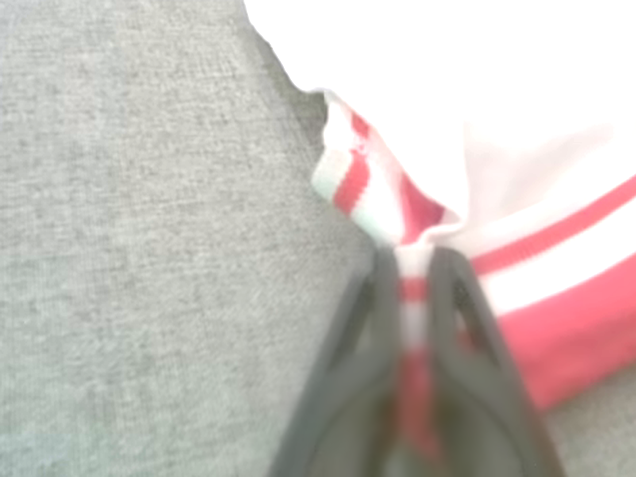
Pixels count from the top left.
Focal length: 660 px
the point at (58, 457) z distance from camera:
9.5cm
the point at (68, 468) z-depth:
9.4cm
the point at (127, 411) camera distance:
10.0cm
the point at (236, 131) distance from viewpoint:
14.1cm
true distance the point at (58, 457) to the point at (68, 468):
0.2cm
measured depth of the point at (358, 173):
11.9cm
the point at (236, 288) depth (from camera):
11.5cm
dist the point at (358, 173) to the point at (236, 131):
3.4cm
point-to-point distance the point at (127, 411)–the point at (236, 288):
2.6cm
